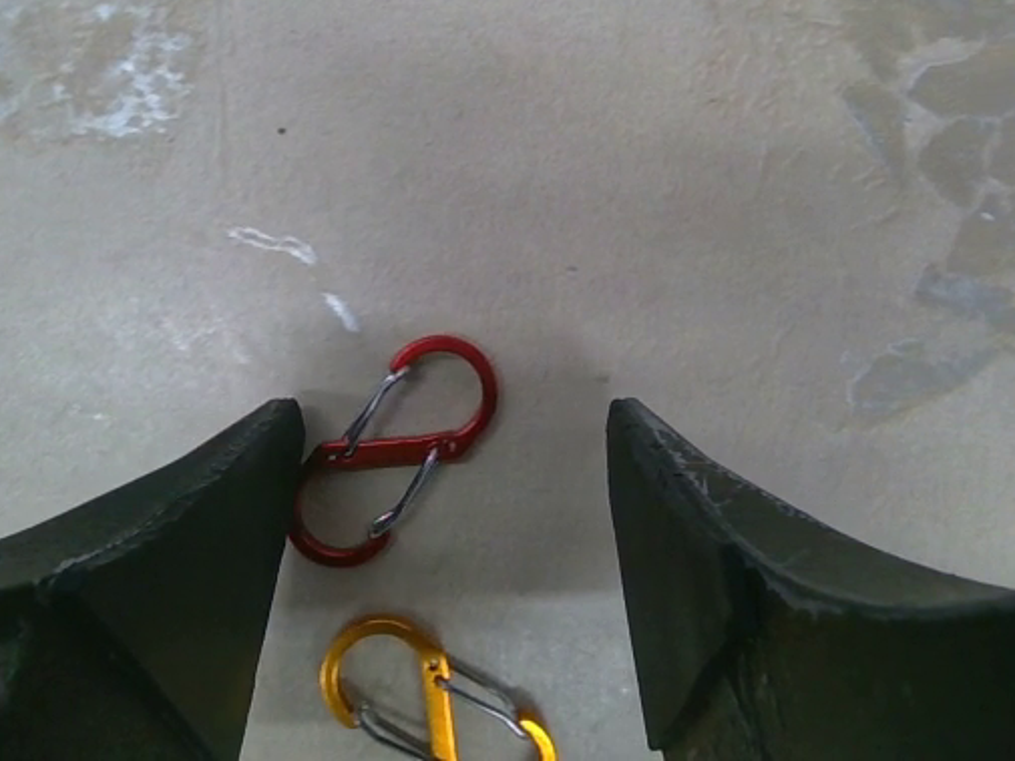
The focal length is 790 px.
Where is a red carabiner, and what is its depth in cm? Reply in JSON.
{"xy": [421, 450], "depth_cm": 15.2}
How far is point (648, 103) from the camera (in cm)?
15.9
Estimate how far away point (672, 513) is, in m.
0.10
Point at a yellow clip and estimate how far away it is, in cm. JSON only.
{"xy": [439, 669], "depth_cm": 15.2}
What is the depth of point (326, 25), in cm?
15.4
